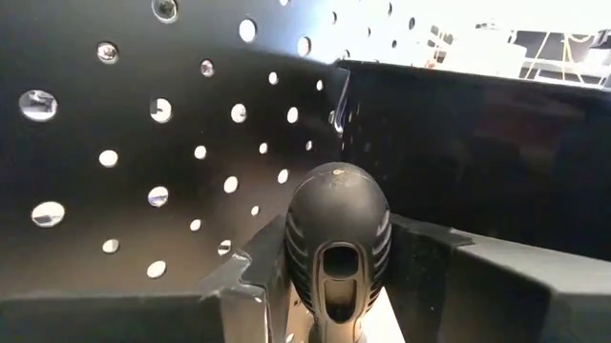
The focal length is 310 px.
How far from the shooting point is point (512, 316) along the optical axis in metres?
0.042

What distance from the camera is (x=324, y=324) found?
9.1cm

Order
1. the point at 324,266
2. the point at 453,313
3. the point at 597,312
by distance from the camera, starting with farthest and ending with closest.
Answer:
the point at 324,266 > the point at 453,313 > the point at 597,312

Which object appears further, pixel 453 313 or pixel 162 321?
pixel 453 313

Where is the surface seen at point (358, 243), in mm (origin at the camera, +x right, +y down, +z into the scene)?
(13, 18, 79)

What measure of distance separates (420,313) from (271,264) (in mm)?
35

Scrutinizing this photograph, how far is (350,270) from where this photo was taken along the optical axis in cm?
8.1

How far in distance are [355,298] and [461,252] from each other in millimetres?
37

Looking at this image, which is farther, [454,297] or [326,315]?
[326,315]

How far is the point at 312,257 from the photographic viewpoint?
0.080 meters

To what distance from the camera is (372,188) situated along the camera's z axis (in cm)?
8.5

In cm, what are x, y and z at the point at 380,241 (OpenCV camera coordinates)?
(1.9, 1.8, 8.3)

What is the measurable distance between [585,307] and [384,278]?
5.7 centimetres

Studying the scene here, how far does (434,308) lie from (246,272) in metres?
0.039

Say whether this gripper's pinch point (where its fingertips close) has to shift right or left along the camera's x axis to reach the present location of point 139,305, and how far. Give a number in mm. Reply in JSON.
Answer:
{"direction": "left", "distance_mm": 29}

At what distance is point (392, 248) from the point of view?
0.083 metres

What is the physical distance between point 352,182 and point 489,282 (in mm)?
41

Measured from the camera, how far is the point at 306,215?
8.1cm

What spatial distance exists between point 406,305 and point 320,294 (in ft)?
0.074

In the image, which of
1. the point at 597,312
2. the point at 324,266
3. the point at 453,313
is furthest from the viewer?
the point at 324,266

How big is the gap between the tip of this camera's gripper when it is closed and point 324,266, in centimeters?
3.0

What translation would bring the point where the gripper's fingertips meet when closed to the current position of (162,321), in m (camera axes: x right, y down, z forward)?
(-0.027, -0.002, -0.074)

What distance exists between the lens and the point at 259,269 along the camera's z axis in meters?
0.067

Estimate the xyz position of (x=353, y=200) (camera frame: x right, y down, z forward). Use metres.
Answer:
(0.012, 0.007, 0.080)

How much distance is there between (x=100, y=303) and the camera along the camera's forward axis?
0.115 ft

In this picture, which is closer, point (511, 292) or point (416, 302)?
point (511, 292)
